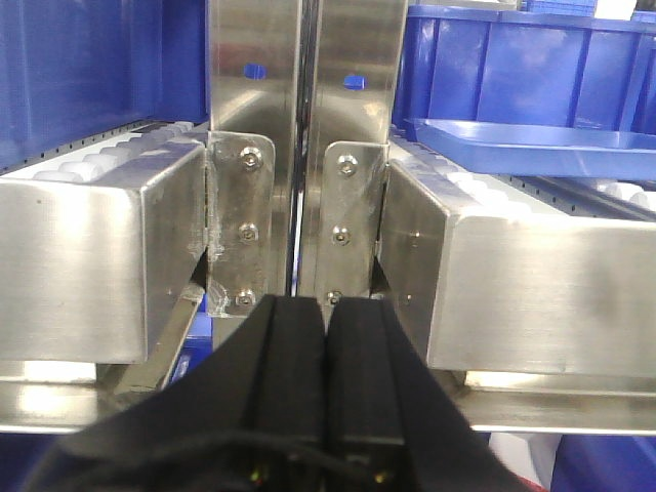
Prompt: Which of these two is further from the camera: the surface at column 272, row 235, the surface at column 474, row 171?
Response: surface at column 474, row 171

Prompt: Tell me if the surface at column 379, row 354 is nearer to the camera than 6 centimeters. Yes or no?
Response: No

Prompt: What is the distance between the surface at column 272, row 235 and the surface at column 280, row 387, measured point to point (centimeters)?
Response: 22.9

Prompt: Quick check: how far is the surface at column 259, row 80 from the surface at column 379, row 354 (centimeters)?
Response: 22.4

Prompt: Give me the depth of the surface at column 280, row 387. (Unit: centimeters)
Response: 8.1

